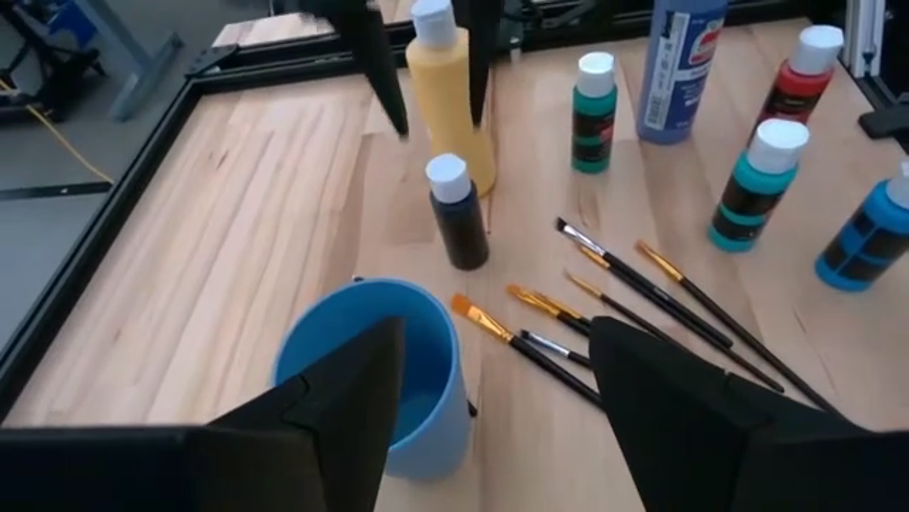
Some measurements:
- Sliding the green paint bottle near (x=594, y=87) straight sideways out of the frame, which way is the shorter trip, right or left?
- Right
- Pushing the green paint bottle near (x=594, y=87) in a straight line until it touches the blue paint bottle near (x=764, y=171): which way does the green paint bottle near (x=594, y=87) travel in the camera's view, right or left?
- Right
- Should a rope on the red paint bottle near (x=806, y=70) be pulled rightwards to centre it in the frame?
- No
